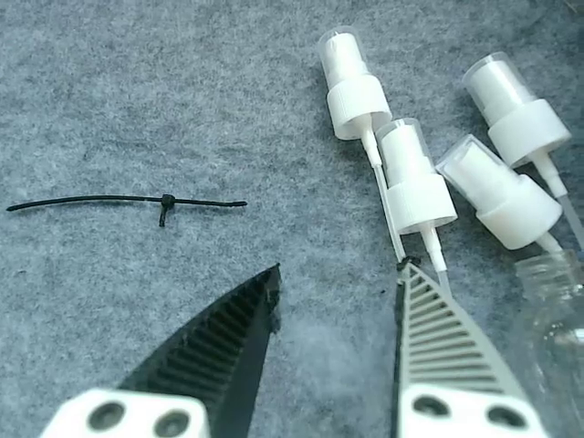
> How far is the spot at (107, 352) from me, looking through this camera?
174 millimetres
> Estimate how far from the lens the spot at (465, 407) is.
76 millimetres
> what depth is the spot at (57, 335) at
179 millimetres
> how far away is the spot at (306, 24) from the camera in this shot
188 millimetres
